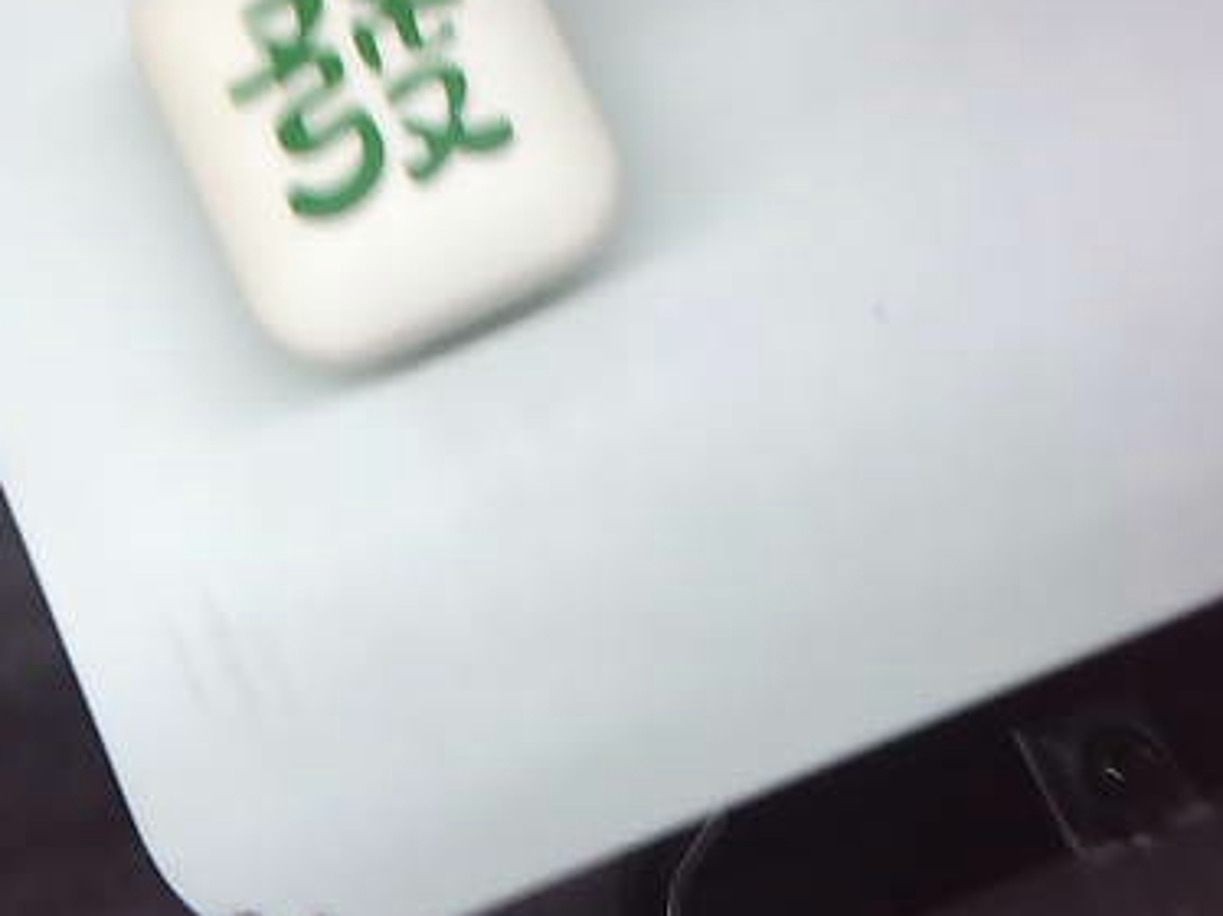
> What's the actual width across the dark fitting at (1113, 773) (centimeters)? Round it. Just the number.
7
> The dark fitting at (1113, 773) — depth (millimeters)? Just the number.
817
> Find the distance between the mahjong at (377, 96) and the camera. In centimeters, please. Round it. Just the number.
30
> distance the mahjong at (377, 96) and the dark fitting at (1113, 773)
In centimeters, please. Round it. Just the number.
70
